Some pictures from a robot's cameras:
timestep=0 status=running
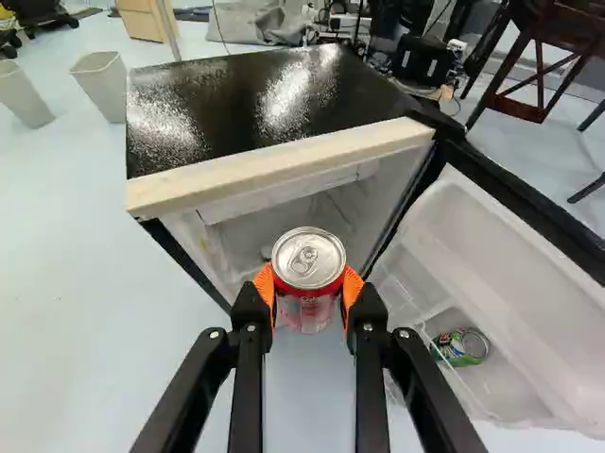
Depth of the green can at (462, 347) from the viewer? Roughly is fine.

Looks like 42 cm.

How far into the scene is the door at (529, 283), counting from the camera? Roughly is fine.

The camera is 33 cm from the door at (529, 283).

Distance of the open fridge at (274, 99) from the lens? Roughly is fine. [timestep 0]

It's 39 cm away.

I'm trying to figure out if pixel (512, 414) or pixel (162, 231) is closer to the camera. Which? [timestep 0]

Pixel (162, 231), I think.

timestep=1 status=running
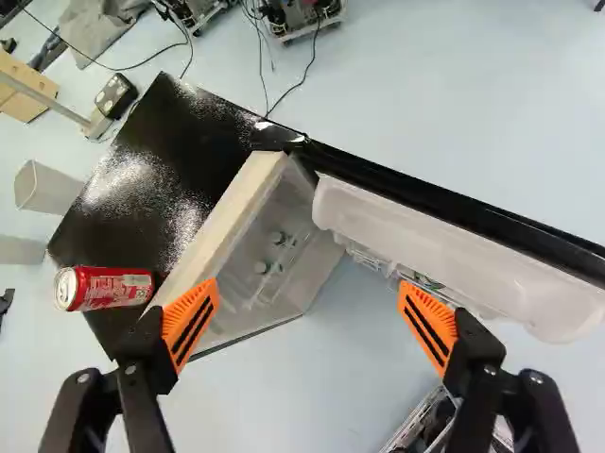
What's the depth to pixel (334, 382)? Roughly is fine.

I'd estimate 99 cm.

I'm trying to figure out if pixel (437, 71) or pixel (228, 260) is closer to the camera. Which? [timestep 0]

Pixel (228, 260) is closer.

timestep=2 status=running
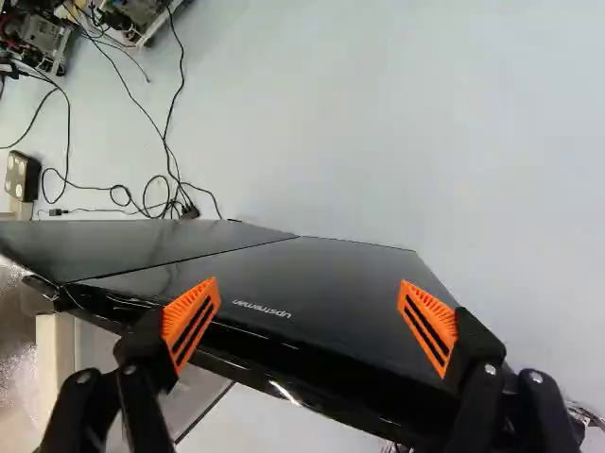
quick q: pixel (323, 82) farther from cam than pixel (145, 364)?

yes

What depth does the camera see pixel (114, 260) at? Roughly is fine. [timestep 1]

Somewhere near 41 cm.

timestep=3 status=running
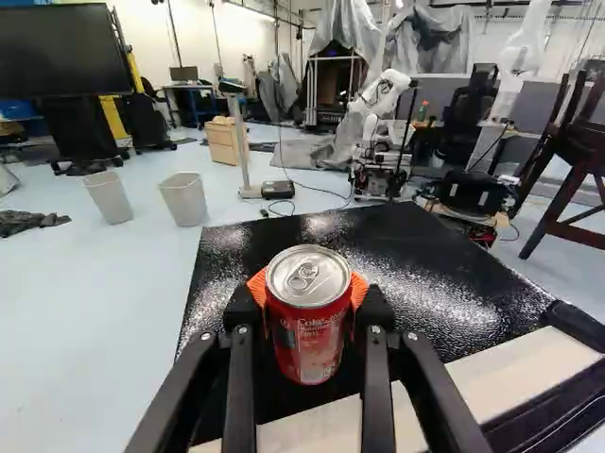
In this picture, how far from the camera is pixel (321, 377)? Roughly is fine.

Somewhere near 18 cm.

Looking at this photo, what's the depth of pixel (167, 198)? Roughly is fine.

About 179 cm from the camera.

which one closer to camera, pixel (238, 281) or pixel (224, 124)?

It's pixel (238, 281).

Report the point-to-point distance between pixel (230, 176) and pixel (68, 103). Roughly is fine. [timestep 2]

I'd say 153 cm.

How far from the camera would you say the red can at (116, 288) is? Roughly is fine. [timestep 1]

Roughly 30 cm.

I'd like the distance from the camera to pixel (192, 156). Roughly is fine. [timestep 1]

Its depth is about 40 cm.

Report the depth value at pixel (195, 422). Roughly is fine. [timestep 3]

It's 10 cm away.

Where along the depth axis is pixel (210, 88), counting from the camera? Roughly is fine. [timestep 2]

I'd estimate 114 cm.

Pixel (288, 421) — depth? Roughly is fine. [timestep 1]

It's roughly 101 cm from the lens.

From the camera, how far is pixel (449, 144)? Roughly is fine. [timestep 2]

82 cm or so.

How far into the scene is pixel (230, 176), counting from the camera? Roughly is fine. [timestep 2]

Its depth is about 113 cm.

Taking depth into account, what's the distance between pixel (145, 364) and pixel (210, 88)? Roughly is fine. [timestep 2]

Close to 138 cm.

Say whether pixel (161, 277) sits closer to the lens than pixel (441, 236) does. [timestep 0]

no

